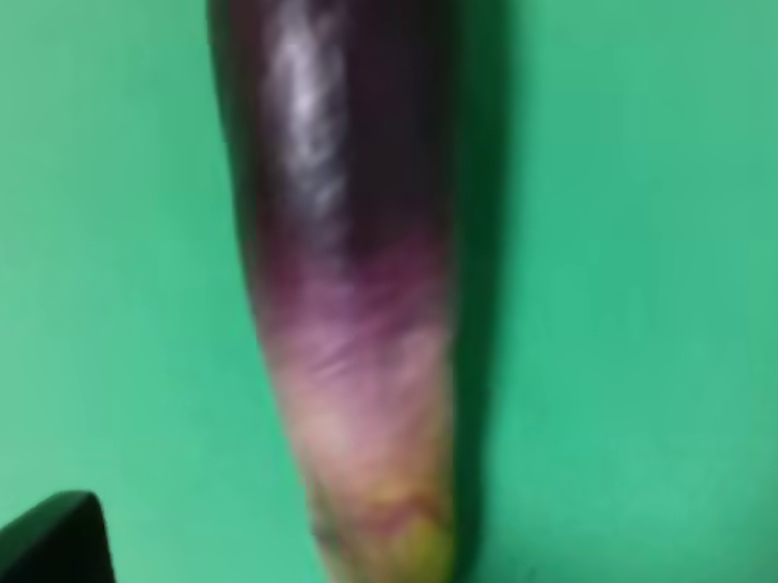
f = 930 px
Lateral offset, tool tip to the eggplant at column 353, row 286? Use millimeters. 21 left
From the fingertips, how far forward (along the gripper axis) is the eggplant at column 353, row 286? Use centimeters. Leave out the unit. 4.2
